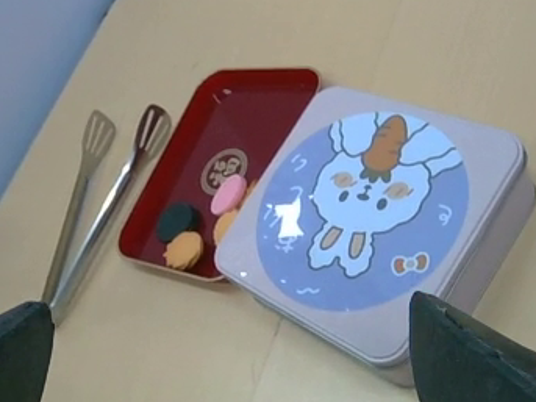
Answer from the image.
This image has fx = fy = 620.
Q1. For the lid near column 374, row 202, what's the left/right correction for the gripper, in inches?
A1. right by 3.7 inches

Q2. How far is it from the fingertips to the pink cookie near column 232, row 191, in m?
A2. 0.428 meters

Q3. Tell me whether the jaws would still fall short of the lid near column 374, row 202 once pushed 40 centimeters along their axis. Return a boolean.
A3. false

